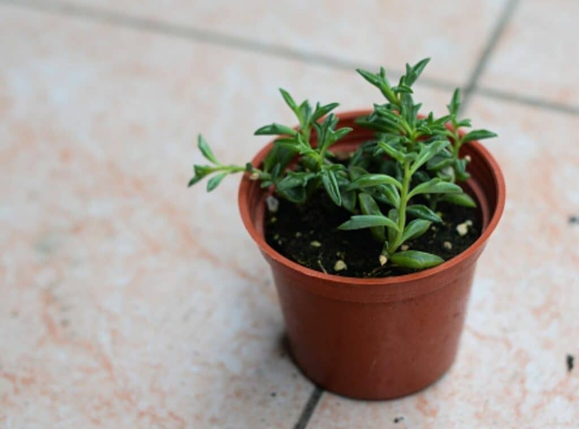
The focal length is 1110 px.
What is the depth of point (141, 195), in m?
0.474
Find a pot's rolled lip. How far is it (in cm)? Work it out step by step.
Position in the image: (375, 281)
Endpoints: (249, 230), (497, 221)
Span in the image = √((497 - 249)² + (230 - 221)²) = 248 px
Real span ≈ 7.8 cm
Distance = focal length × real span / span in the image = 1110 × 7.8 / 248 = 34.9 cm
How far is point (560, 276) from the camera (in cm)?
41.8
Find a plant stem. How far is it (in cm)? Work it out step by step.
Position in the image: (402, 208)
Endpoints: (394, 251), (409, 161)
Span in the image = √((409 - 394)² + (251 - 161)²) = 91 px
Real span ≈ 2.8 cm
Distance = focal length × real span / span in the image = 1110 × 2.8 / 91 = 34.2 cm
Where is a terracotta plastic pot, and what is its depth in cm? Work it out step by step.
Position in the image: (377, 310)
Endpoints: (298, 365), (502, 192)
Span in the image = √((502 - 298)² + (365 - 192)²) = 267 px
Real span ≈ 8.8 cm
Distance = focal length × real span / span in the image = 1110 × 8.8 / 267 = 36.6 cm
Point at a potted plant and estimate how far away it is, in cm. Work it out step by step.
Position in the image: (370, 234)
Endpoints: (361, 70), (381, 397)
Span in the image = √((381 - 361)² + (397 - 70)²) = 328 px
Real span ≈ 10.6 cm
Distance = focal length × real span / span in the image = 1110 × 10.6 / 328 = 35.9 cm
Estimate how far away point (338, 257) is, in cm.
35.8
